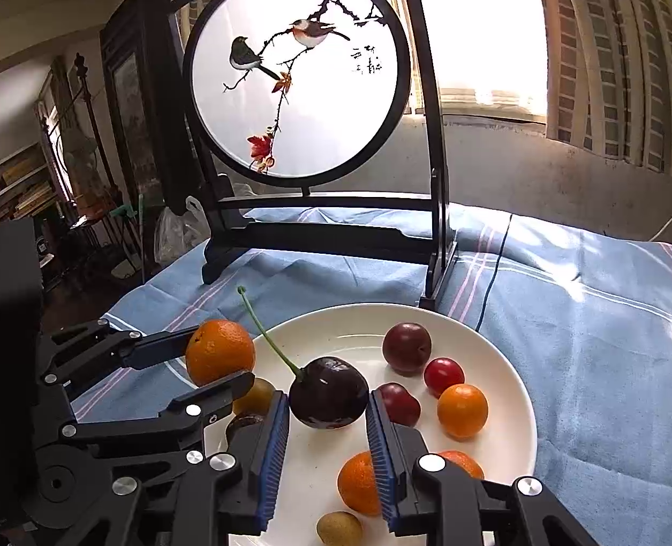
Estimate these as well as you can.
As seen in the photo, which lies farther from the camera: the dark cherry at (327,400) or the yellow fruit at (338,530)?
The yellow fruit

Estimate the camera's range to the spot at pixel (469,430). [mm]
Around 193 mm

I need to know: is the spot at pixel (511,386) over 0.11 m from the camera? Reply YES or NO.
YES

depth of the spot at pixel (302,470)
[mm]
Around 205 mm

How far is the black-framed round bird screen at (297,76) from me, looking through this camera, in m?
Around 0.333 m

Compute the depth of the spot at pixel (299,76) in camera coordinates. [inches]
Around 13.1 in

